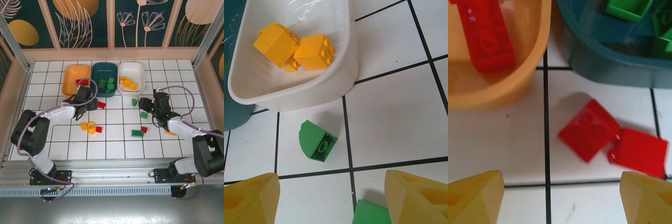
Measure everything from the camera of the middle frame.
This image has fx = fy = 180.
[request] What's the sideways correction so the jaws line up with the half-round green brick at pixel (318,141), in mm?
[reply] left by 11 millimetres
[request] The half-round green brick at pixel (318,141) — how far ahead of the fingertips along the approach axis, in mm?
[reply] roughly 83 millimetres
